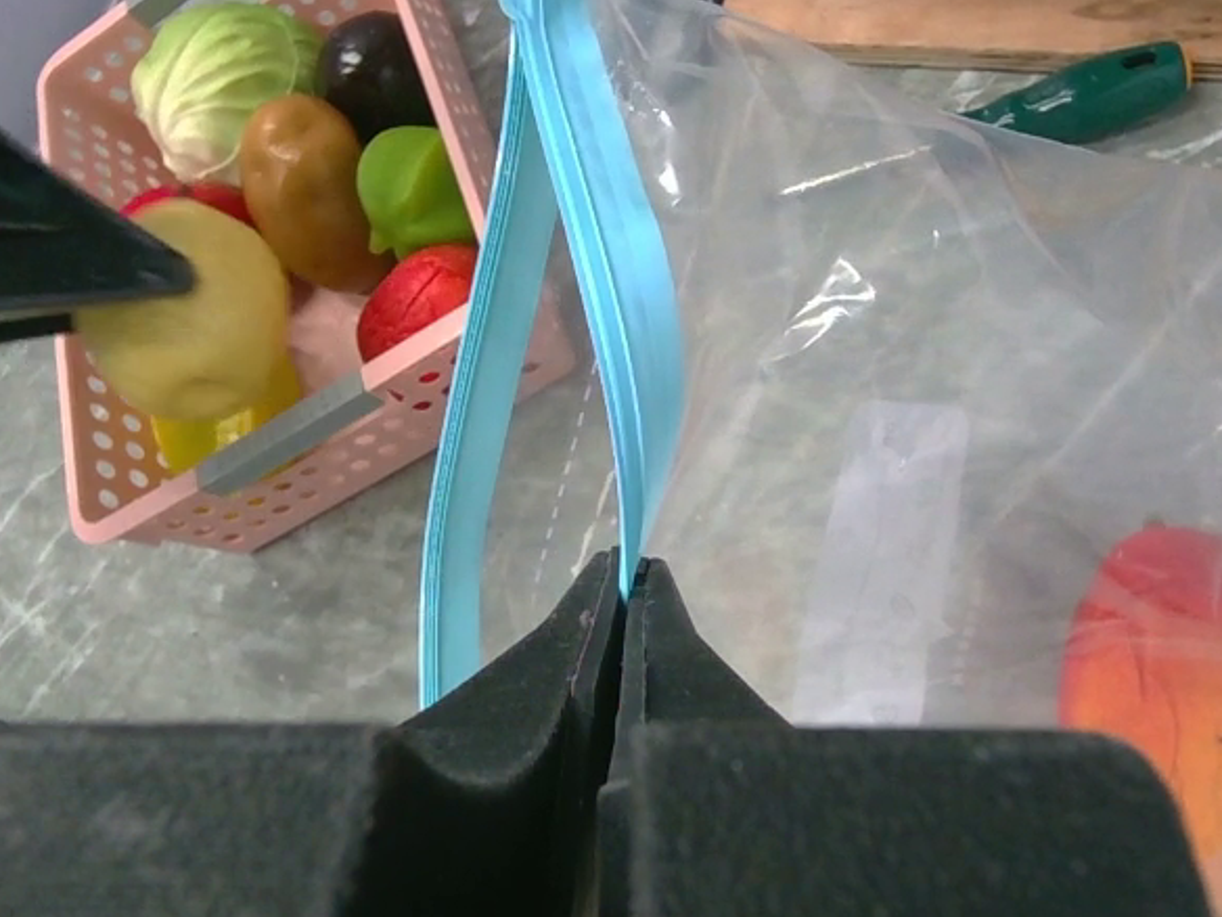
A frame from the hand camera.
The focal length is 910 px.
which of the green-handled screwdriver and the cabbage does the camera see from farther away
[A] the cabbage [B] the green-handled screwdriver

[A] the cabbage

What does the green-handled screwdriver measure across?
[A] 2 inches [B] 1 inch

[B] 1 inch

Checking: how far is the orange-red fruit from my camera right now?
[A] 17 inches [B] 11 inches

[B] 11 inches

